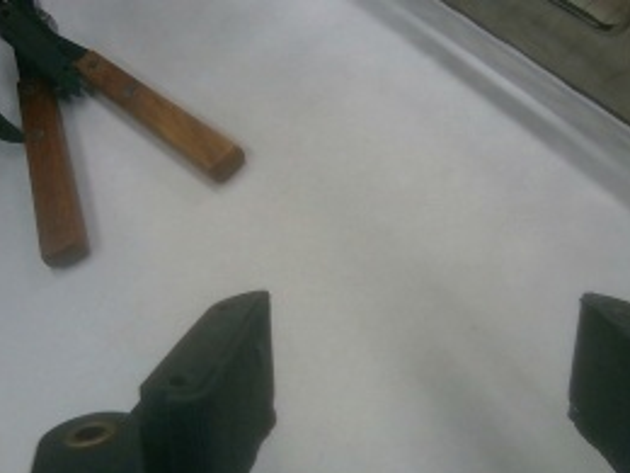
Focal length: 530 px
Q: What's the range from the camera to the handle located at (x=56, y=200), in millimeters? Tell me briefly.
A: In this image, the depth of the handle located at (x=56, y=200) is roughly 203 millimeters.
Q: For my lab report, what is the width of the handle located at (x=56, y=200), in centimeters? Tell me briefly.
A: A gripper closing on the handle located at (x=56, y=200) needs an opening of about 1.7 centimeters.
